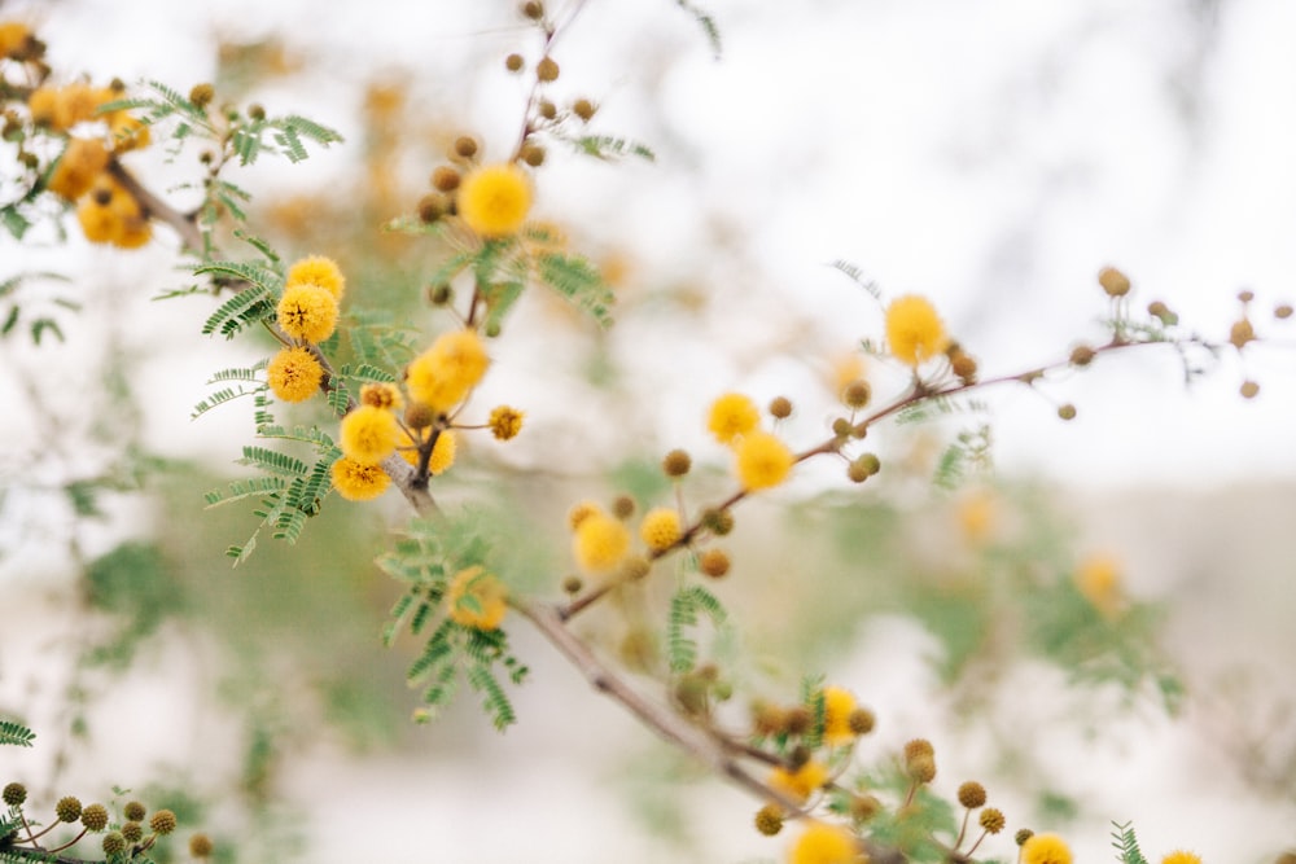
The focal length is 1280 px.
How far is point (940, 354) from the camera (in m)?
0.244
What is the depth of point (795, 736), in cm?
21.4
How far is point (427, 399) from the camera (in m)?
0.216
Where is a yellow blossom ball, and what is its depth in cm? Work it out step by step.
Position in the image: (447, 369)
Opposite edges: (415, 400), (480, 338)
Apparent span = sqrt((480 - 415)**2 + (400 - 338)**2) = 90 px
Real span ~ 1.5 cm
Depth = focal length * real span / apparent span = 1280 * 1.5 / 90 = 21.3 cm
